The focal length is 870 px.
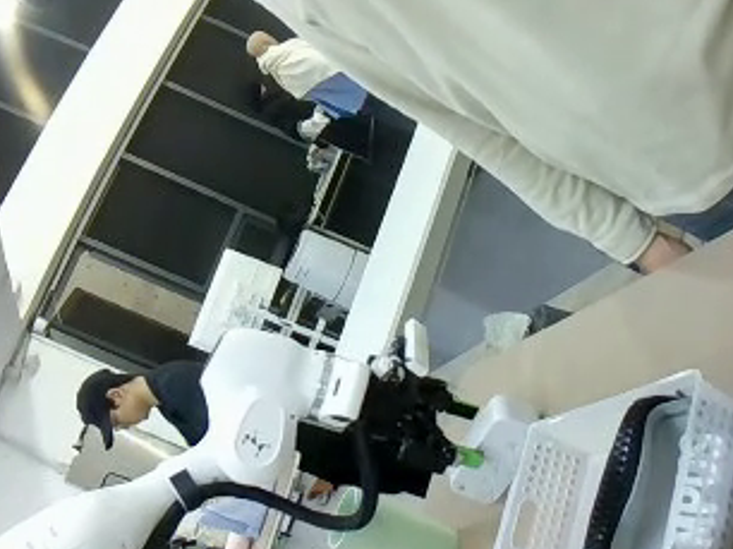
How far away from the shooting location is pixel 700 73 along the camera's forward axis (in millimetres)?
693

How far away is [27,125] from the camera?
4808 millimetres

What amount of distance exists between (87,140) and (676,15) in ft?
15.276

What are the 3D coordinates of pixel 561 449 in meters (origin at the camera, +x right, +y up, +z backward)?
(0.211, -0.189, -0.919)

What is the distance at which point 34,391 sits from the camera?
17.259 ft

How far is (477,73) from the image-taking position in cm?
79.1

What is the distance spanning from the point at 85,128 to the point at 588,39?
4617 mm

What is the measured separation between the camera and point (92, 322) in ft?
16.507

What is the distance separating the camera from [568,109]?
2.536 feet

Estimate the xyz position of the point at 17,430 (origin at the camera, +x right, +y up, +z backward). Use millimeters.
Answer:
(-2229, -953, -5204)

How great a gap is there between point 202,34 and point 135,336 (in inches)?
72.27

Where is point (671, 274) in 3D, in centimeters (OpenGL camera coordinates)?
(35.5, 0.3, -97.6)

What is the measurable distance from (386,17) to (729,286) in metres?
0.437

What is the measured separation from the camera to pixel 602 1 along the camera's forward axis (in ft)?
2.239

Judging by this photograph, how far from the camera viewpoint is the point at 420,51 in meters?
0.792

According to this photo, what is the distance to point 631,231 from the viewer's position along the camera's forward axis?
0.947 m
